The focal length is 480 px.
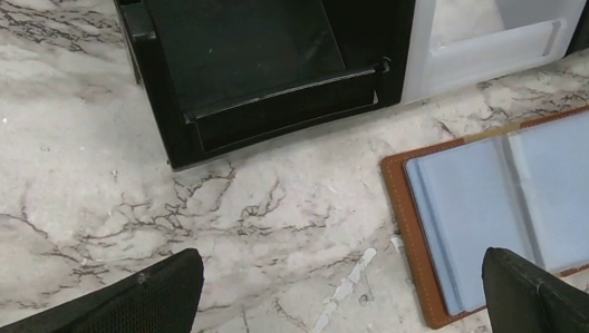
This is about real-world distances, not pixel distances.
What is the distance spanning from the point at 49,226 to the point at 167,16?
11.8 centimetres

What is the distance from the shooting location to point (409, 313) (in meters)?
0.267

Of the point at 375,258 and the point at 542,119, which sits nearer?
the point at 375,258

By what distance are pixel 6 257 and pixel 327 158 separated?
0.158 m

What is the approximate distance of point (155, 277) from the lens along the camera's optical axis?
12.0cm

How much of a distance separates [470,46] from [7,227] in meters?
0.241

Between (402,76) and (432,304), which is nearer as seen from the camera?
(402,76)

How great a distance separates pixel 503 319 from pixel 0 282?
0.214 metres

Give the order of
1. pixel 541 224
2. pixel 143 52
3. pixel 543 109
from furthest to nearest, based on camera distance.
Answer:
pixel 543 109, pixel 541 224, pixel 143 52

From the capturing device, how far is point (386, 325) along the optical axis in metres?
0.263

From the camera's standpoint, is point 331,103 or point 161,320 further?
point 331,103

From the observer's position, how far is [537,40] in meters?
0.270

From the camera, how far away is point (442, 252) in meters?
0.268

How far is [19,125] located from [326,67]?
15.2 centimetres

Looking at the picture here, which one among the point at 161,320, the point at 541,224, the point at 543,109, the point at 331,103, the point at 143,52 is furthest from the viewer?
the point at 543,109

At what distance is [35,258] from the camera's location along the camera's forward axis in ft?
0.769

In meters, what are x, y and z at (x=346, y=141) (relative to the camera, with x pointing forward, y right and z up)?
(0.276, 0.030, 0.014)

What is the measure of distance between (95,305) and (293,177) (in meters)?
0.172

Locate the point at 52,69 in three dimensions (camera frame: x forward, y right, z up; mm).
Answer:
(250, -113, 45)

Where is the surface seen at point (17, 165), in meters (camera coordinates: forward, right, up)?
(0.240, -0.124, 0.000)

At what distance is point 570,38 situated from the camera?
0.900ft

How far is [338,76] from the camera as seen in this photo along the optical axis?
23.3cm

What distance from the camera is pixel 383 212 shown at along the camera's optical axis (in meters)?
0.274
